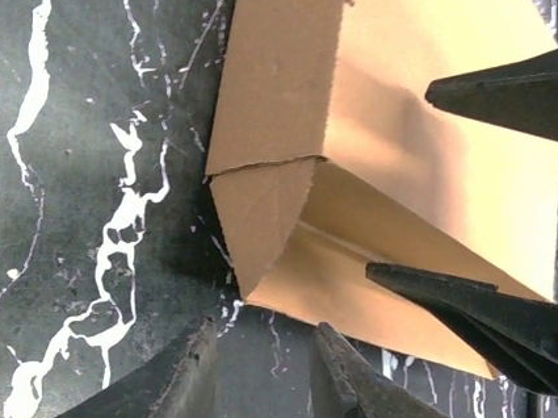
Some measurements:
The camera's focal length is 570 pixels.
### is the gripper right of the paper box at <363, 178>
Yes or no?
no

### Going 10 centimeters along the direction the fingers point: short of the paper box at <363, 178> still? Yes or no?
no

